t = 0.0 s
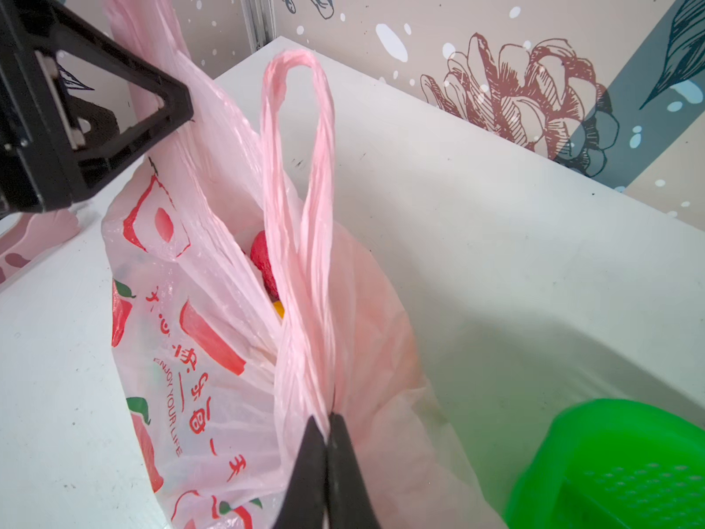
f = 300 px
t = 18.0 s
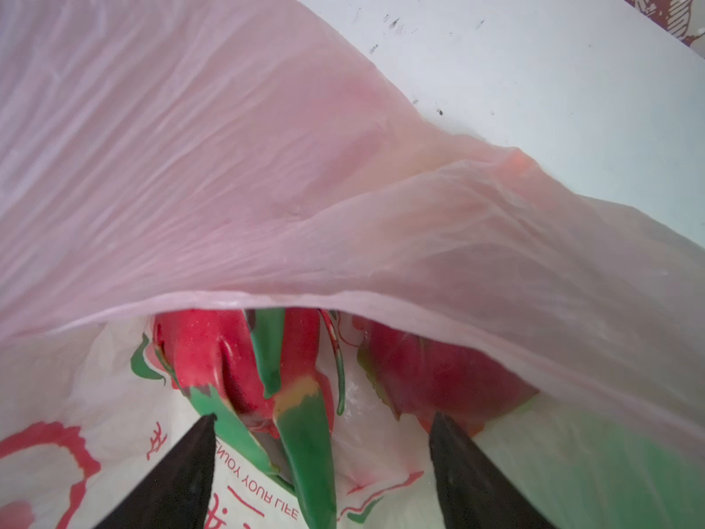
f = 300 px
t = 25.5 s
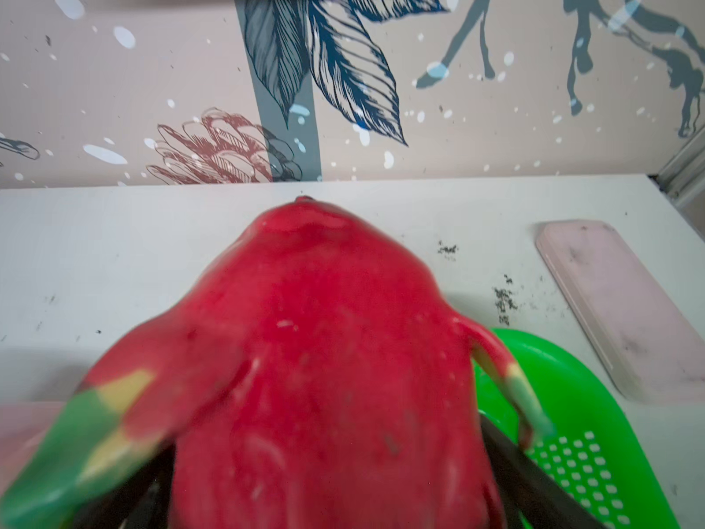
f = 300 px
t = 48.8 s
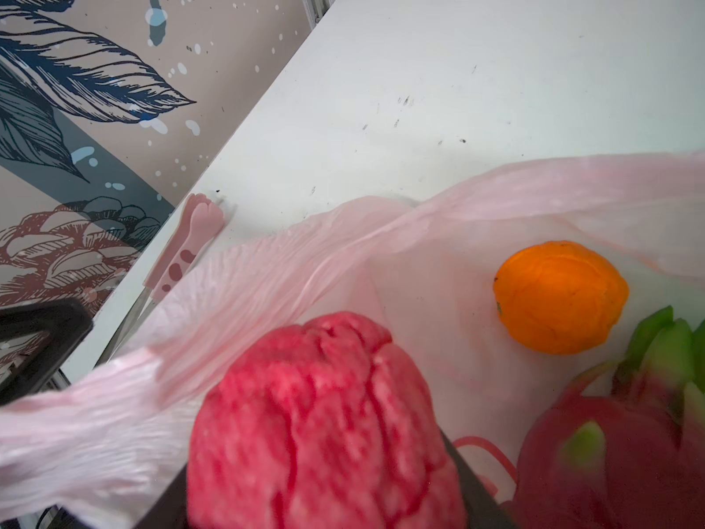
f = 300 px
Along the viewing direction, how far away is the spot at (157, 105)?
15.8 inches.
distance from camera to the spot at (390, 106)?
15.5 inches.
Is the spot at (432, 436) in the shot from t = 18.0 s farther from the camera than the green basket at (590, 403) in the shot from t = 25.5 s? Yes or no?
No.
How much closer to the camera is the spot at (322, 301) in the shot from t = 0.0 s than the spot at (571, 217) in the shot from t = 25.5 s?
14.0 inches.
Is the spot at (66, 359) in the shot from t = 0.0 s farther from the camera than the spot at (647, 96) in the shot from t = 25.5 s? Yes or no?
No.
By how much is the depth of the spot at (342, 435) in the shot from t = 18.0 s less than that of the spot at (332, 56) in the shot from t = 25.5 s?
7.4 inches.
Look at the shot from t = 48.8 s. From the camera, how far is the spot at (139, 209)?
16.9 inches.
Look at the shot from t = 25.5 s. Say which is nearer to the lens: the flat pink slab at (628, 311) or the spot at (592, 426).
The spot at (592, 426).
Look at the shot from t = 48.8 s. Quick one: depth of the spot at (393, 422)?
2.6 inches.
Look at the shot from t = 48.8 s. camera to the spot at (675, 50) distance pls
13.2 inches.
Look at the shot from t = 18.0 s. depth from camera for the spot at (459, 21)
11.8 inches.
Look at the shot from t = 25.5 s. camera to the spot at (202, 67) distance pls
15.0 inches.
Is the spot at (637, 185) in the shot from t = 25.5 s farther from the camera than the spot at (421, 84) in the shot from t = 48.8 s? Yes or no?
Yes.
